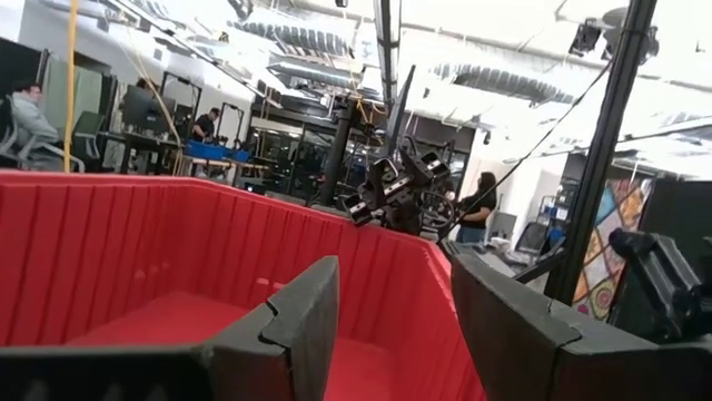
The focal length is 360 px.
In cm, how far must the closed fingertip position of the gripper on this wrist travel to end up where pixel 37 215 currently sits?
39.8

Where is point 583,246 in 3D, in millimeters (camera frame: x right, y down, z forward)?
(443, 84, 705)

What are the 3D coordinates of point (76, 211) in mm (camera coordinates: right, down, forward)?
(-306, 7, 386)

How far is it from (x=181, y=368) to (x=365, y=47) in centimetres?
468.9

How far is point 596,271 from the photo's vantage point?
11.355 ft

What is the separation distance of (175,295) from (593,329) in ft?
2.052

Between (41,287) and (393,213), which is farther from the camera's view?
(393,213)

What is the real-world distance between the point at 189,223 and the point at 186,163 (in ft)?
13.662

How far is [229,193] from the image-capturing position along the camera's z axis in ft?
1.976

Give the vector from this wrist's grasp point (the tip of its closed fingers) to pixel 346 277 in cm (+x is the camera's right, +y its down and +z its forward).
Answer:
(-3.0, 10.0, 47.4)

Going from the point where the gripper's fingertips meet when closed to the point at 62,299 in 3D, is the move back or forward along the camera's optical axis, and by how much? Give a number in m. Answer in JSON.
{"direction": "forward", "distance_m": 0.286}

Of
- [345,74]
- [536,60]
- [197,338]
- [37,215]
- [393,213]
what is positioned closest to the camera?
[37,215]

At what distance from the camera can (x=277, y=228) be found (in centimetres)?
59.8

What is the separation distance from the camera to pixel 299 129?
582.2 centimetres

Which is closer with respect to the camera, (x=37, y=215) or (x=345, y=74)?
(x=37, y=215)

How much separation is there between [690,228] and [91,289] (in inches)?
140.91

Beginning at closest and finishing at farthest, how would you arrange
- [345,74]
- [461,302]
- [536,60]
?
1. [461,302]
2. [536,60]
3. [345,74]

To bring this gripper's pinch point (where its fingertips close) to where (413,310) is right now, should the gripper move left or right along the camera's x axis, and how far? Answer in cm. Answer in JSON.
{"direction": "right", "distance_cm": 7.3}

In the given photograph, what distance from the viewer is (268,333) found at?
61 millimetres

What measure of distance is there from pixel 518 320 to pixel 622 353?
0.076ft

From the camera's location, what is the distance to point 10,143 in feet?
11.722

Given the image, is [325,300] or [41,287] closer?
[325,300]

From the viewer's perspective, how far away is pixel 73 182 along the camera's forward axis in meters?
0.376

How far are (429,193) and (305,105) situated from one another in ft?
18.311

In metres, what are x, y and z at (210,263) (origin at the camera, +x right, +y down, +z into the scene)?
(-0.246, 0.098, 0.597)

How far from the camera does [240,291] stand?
1.951ft

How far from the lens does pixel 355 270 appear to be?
1.916 ft
